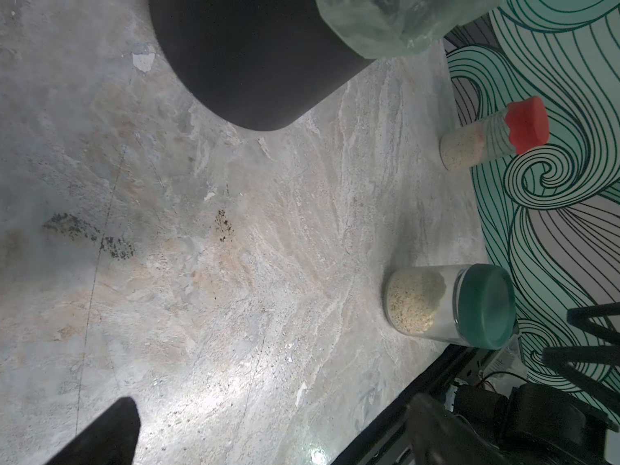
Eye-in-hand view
The side-to-side move that centers the gripper on the black bin seen at (259, 63) is 1.0 cm left.
In the wrist camera image, the vertical offset of the black bin seen at (259, 63) from the gripper's pointing line is 11.1 cm up.
